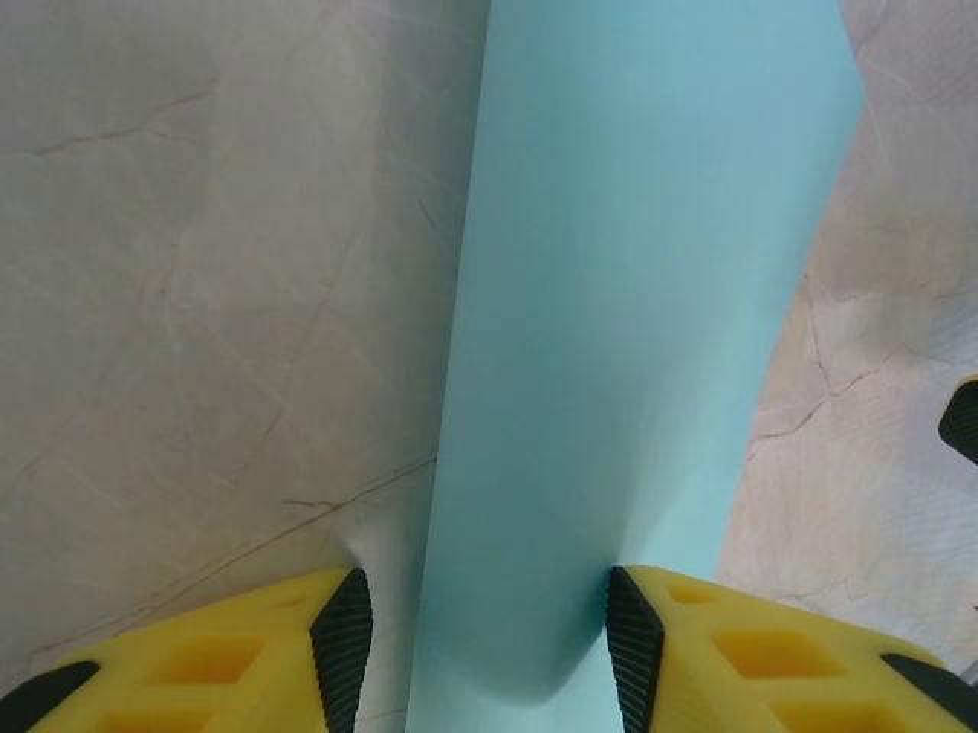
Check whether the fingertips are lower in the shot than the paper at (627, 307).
yes

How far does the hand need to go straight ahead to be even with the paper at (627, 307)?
approximately 24 mm

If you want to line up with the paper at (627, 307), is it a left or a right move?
right

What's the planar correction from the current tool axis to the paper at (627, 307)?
right by 23 mm, then up by 39 mm

